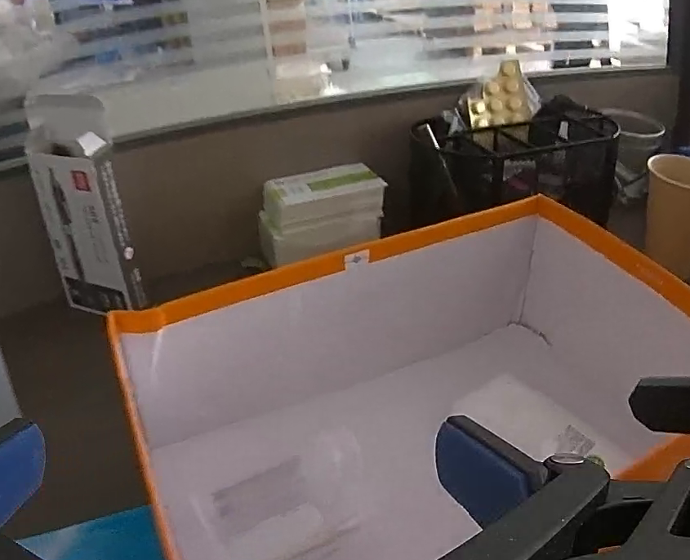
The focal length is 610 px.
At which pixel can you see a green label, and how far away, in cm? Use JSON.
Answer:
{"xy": [527, 421], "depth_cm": 33.8}

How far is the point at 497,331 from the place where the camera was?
1.440ft

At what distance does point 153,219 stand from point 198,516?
0.904ft

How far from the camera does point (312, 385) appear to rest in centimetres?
38.2

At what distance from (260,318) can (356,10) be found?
298mm

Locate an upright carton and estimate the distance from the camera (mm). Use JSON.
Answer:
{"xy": [85, 209], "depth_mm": 411}

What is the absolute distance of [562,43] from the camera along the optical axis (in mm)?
577

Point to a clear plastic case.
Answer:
[282,496]

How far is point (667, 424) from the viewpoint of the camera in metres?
0.168

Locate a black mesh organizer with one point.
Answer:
(527, 152)

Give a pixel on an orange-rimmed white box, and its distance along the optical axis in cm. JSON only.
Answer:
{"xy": [411, 242], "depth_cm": 36.1}

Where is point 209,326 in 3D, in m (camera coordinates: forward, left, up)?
(0.323, 0.073, -0.026)

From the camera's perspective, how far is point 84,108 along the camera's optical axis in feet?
1.286

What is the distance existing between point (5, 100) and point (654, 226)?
550 mm

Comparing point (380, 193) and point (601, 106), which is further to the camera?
point (601, 106)

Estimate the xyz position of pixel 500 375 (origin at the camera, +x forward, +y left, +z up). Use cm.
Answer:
(37.6, -10.0, -6.0)

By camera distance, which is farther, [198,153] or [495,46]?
[495,46]

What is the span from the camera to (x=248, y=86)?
0.483m

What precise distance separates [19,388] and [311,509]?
24.2cm

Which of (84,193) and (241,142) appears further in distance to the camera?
(241,142)

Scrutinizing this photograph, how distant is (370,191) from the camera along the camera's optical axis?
1.656ft

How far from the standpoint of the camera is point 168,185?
0.487m
